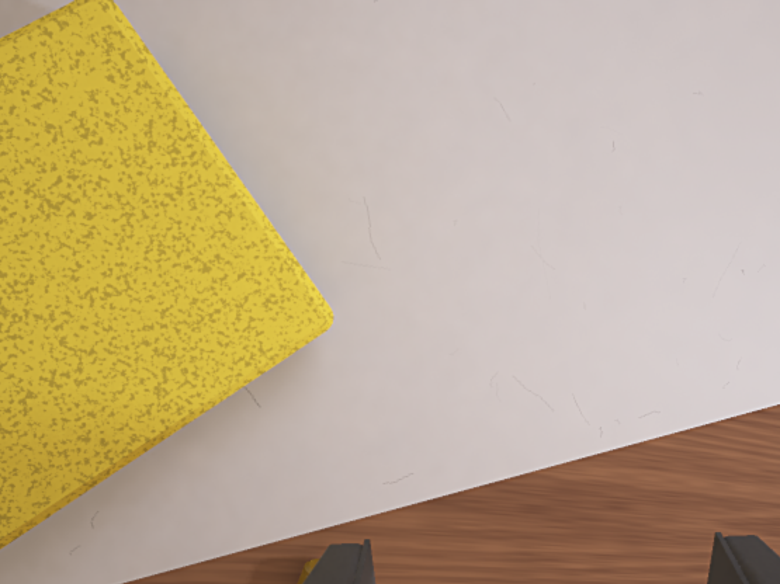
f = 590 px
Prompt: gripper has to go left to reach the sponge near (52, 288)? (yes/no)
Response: yes

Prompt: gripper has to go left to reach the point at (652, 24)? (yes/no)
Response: no

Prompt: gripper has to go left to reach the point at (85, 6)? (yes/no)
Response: yes

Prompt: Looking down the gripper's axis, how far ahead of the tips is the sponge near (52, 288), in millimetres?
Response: 14 mm

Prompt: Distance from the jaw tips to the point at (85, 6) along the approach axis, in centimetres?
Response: 2.9 cm

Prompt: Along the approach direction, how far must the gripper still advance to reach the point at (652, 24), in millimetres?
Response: 107 mm

